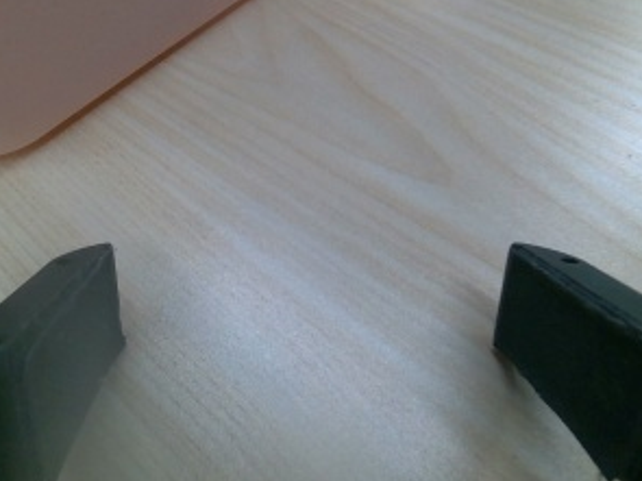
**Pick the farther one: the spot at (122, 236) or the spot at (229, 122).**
spot at (229, 122)

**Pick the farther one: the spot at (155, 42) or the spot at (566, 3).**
spot at (566, 3)

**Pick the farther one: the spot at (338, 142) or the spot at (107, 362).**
spot at (338, 142)

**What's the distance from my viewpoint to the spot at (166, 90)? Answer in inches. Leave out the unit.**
5.3

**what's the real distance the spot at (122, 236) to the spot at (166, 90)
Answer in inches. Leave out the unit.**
2.0

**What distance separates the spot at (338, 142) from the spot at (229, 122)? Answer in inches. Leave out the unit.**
1.2

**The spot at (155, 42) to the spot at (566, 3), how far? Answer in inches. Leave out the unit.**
5.4

